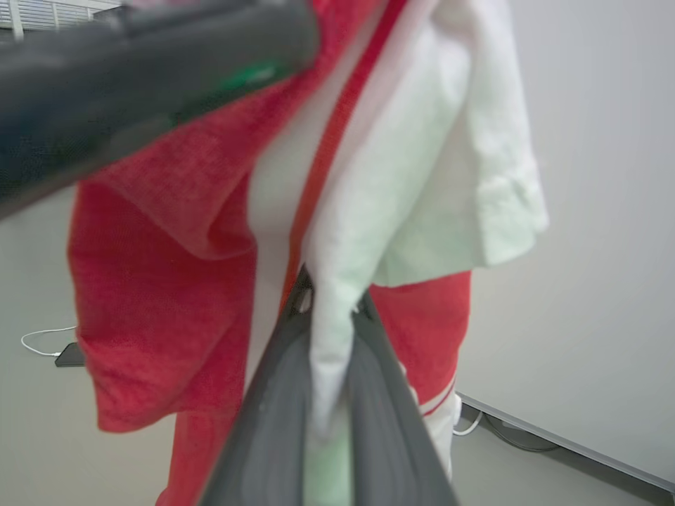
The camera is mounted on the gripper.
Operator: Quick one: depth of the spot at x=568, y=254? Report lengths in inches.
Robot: Roughly 21.0 inches.
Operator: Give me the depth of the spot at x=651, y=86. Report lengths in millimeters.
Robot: Roughly 419 millimeters.
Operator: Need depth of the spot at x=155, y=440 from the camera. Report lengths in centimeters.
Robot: Roughly 64.4 centimeters.
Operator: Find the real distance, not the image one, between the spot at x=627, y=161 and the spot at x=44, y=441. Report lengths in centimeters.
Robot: Roughly 107.7 centimeters.
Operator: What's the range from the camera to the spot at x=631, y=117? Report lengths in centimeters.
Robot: Roughly 44.0 centimeters.
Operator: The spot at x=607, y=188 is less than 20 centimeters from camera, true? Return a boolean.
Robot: False
